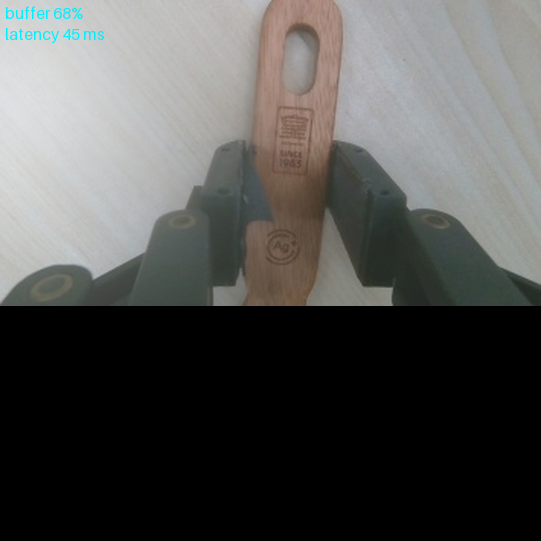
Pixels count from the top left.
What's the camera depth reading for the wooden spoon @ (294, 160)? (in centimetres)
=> 8.8
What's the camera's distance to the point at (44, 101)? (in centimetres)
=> 10.5
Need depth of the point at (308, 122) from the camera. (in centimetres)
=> 8.8
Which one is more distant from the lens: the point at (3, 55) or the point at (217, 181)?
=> point at (3, 55)
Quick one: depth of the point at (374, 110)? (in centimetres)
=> 11.1
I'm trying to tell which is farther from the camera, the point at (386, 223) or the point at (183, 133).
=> point at (183, 133)
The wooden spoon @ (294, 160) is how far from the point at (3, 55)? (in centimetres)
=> 9.9
